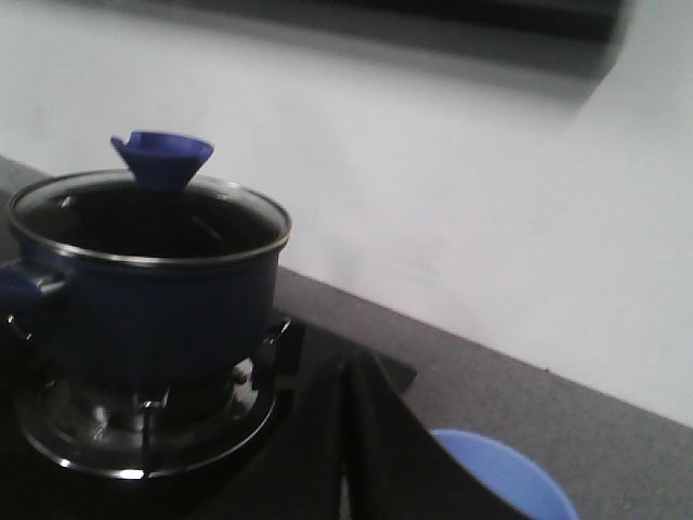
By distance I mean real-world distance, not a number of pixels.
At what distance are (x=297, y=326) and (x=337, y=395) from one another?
1.049 feet

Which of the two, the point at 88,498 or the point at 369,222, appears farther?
the point at 369,222

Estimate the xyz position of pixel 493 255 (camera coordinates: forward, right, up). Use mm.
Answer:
(526, 141, -6)

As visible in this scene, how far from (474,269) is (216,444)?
30.4 cm

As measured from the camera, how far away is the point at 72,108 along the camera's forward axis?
2.464 ft

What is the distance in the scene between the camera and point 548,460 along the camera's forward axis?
0.417 m

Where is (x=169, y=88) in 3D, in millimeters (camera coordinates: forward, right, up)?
(658, -223, 198)

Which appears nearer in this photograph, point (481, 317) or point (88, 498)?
point (88, 498)

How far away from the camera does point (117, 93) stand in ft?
2.302

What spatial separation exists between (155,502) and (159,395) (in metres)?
0.061

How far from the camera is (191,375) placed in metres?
0.317

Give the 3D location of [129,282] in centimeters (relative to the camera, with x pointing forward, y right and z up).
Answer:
(27.8, -11.5, -1.7)

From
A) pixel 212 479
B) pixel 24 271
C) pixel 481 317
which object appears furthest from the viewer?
pixel 481 317

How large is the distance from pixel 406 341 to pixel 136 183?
0.989 feet

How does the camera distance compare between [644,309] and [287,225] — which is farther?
[644,309]

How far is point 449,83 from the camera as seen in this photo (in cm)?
50.0

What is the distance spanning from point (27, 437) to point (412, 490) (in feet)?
1.176

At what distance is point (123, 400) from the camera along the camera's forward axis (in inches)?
13.30

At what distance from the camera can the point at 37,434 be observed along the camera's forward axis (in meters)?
0.338

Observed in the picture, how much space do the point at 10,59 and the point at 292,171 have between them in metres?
0.504

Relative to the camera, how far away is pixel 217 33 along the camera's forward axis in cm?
60.4

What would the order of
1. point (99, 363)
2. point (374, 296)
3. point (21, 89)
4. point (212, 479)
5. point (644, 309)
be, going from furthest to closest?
point (21, 89) → point (374, 296) → point (644, 309) → point (212, 479) → point (99, 363)

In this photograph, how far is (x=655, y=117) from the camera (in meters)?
0.438
